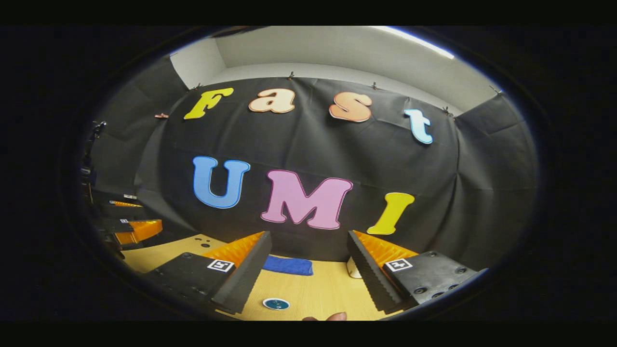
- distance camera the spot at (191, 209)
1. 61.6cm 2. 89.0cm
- 1.
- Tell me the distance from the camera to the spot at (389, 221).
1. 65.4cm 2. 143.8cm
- 1.
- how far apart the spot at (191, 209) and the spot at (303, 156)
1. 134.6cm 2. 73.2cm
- 2.
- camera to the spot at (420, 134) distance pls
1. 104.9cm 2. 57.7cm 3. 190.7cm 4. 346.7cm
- 2.
